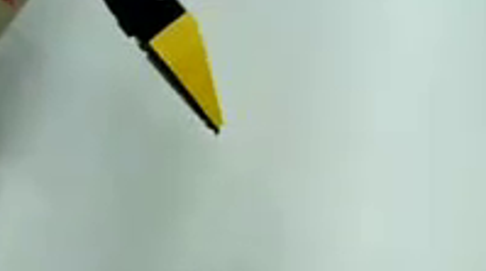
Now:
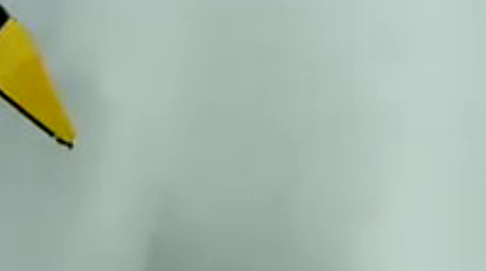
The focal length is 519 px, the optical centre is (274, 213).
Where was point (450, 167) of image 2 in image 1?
[464, 223]
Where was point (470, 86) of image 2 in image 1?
[481, 167]
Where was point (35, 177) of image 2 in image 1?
[139, 179]
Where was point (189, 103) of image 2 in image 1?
[276, 145]
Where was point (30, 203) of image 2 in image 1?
[133, 201]
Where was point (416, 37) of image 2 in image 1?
[446, 125]
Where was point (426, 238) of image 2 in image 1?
out of view
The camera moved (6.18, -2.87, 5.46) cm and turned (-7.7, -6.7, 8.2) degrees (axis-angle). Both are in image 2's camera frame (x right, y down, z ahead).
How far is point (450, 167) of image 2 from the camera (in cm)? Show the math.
Same point in image 1: (464, 223)
Lens distortion: too large to triangulate
Depth by eye ≈ 20.4 cm
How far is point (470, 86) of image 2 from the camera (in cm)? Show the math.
Same point in image 1: (481, 167)
Lens distortion: too large to triangulate
Depth by eye ≈ 21.3 cm
